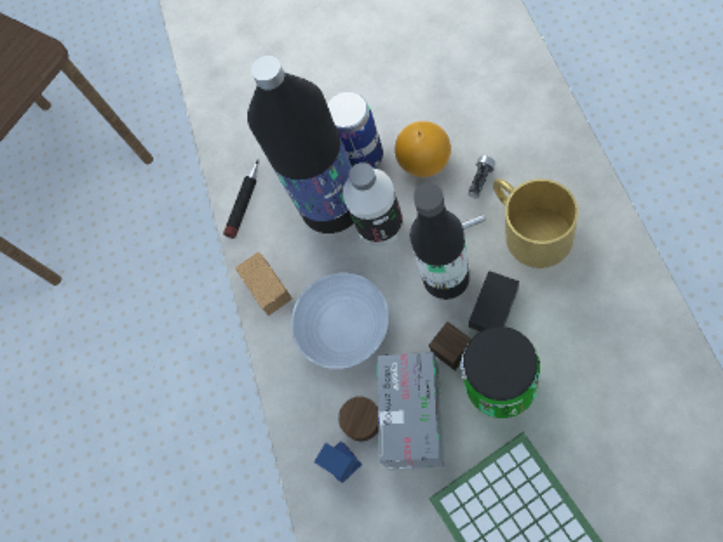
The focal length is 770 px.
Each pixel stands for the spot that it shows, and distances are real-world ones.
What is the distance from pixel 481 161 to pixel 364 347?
28.7 cm

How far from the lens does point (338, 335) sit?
97.2cm

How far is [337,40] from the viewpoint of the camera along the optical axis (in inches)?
44.99

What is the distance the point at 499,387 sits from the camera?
81.7 cm

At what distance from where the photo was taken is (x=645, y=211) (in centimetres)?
173.3

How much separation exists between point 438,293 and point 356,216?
0.14 m

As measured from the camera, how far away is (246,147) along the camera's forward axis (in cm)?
110.2

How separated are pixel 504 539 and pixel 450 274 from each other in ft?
0.96

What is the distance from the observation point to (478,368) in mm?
828

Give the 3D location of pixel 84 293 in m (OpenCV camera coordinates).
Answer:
(-0.674, 0.052, 1.917)

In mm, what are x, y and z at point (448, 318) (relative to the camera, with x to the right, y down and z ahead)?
(109, 57, 958)

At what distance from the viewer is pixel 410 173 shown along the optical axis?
3.299 ft

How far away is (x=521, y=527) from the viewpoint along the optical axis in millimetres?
843

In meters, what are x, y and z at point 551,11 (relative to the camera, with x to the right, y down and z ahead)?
(0.502, -0.686, 1.975)

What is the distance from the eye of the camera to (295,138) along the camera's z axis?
810 millimetres
